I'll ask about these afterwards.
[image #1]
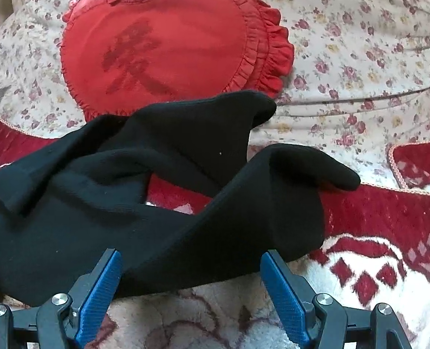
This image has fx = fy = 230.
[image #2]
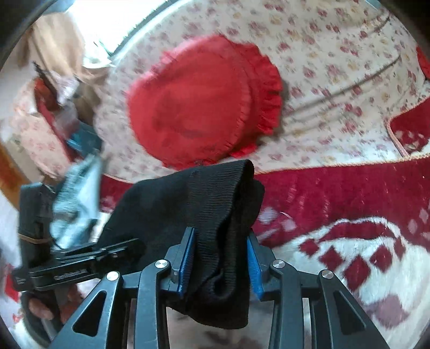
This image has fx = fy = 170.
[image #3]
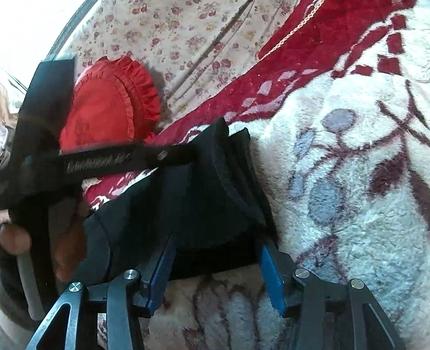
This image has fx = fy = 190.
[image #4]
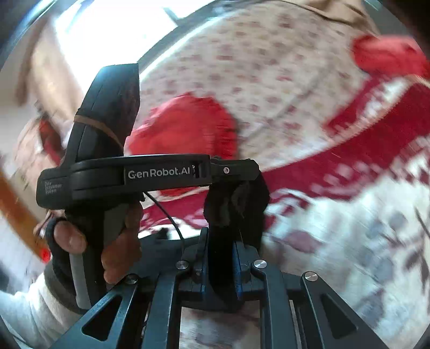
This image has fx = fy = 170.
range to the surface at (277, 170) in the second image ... 23.6 cm.
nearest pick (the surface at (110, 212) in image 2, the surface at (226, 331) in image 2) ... The surface at (226, 331) in image 2.
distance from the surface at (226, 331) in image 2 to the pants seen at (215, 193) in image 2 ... 13.2 cm.
